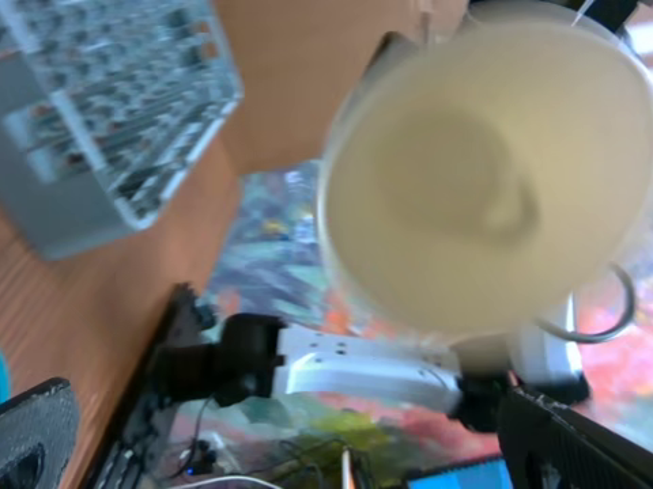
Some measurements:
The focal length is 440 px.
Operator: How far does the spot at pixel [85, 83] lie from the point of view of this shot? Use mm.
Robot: Estimated at 476 millimeters.
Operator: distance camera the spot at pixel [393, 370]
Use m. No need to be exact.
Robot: Somewhere near 0.46 meters.
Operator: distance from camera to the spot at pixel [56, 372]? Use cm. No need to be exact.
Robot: Estimated at 38 centimeters.
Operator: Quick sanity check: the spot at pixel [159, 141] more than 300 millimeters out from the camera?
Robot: Yes
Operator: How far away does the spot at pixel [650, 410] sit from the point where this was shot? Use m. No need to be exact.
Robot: 1.18 meters.
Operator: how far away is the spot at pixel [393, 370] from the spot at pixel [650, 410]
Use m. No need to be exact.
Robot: The distance is about 1.08 meters.
